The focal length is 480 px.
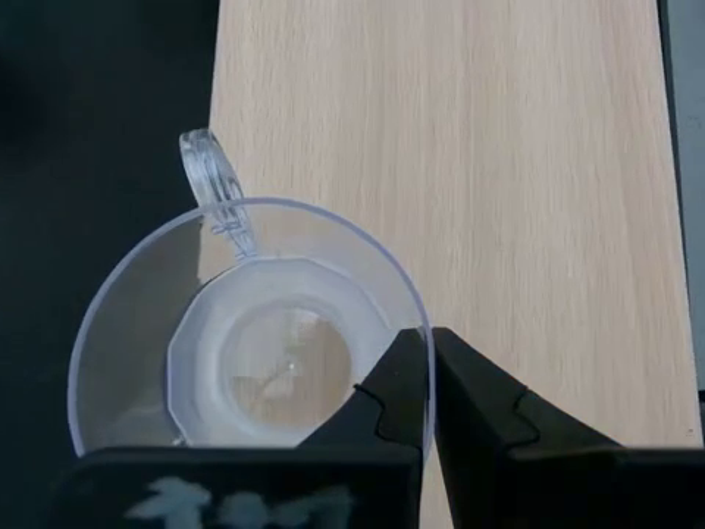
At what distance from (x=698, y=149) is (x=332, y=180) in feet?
4.922

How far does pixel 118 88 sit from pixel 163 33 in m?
0.055

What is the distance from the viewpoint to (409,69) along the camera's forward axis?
205mm

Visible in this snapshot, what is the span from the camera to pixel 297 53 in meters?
0.203

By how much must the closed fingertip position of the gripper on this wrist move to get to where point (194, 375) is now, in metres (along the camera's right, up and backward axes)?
(-0.065, -0.015, -0.040)

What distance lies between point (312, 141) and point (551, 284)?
114 mm

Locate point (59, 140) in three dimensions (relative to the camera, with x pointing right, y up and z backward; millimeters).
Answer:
(-203, 86, -338)

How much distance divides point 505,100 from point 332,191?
0.087m

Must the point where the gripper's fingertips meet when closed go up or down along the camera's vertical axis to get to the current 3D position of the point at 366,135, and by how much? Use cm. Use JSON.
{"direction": "up", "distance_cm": 7.2}

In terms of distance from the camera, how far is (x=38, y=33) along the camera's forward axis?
351 mm

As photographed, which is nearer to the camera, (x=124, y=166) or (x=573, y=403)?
(x=573, y=403)

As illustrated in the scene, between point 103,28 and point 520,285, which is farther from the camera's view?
point 103,28

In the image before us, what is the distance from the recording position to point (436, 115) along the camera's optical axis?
201 millimetres

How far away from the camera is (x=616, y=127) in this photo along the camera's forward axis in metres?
0.203

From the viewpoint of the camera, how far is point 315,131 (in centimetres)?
19.7

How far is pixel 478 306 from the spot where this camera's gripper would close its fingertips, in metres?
0.085

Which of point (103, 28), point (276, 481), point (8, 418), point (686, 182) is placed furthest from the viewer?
point (686, 182)

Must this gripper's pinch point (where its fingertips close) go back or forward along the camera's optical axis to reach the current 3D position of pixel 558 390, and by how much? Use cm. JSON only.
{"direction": "forward", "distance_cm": 7.2}

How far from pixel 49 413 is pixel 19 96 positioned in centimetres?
21.9

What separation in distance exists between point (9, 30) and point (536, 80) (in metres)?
0.369

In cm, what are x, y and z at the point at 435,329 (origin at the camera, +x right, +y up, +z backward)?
(1.8, -1.4, -10.2)

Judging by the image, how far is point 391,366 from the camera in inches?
3.23

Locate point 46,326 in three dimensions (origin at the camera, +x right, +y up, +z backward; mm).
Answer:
(-198, -40, -315)

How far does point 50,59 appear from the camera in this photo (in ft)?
1.142

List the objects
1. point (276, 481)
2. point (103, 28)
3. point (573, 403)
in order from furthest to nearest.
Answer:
point (103, 28)
point (573, 403)
point (276, 481)

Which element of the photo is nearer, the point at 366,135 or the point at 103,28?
the point at 366,135

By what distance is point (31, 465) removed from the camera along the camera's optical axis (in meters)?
0.299
